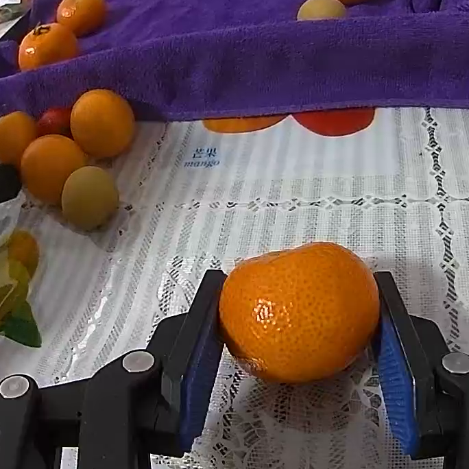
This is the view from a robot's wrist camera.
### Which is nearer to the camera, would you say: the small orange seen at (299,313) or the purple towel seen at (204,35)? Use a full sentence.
Of the small orange seen at (299,313) and the purple towel seen at (204,35), nearest the camera position is the small orange.

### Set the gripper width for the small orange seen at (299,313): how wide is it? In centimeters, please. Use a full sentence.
The small orange seen at (299,313) is approximately 3.8 cm in width.

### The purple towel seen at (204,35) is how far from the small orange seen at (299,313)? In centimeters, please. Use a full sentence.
The vector from the small orange seen at (299,313) to the purple towel seen at (204,35) has a length of 13.3 cm.

